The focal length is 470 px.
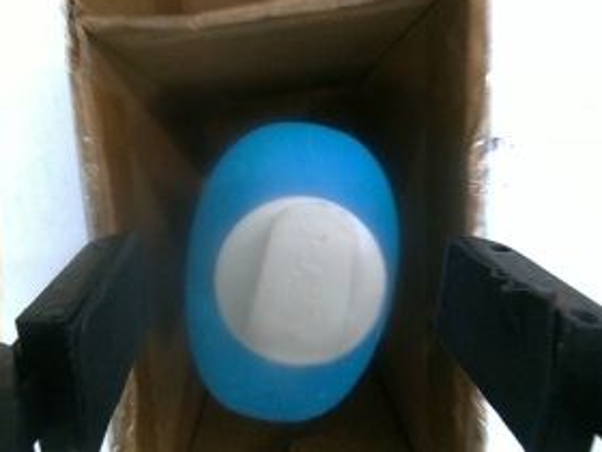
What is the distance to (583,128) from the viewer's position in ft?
0.939

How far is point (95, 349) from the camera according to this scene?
0.069 metres

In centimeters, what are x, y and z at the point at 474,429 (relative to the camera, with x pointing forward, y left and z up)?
(12.7, -4.5, -5.3)

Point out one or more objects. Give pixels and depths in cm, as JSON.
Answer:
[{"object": "open blue box", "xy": [274, 37], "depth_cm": 13.5}, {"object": "bottle", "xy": [291, 272], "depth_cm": 8.6}]

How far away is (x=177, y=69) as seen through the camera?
0.158 metres

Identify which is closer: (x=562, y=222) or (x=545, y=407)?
(x=545, y=407)

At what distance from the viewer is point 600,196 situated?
0.954 ft

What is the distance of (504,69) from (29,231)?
0.304 m

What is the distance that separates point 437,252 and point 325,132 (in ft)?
0.143

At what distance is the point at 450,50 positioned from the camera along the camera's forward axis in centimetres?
12.6

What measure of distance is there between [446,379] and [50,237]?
25.0 cm

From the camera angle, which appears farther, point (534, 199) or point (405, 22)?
point (534, 199)

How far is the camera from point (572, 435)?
0.072 m

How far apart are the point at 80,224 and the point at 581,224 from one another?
11.86 inches

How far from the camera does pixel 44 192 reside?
0.278m

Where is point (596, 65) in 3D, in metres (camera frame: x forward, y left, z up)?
(0.283, -0.165, 0.090)

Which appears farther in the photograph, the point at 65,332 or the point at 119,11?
the point at 119,11

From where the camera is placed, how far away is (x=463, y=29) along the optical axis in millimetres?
119
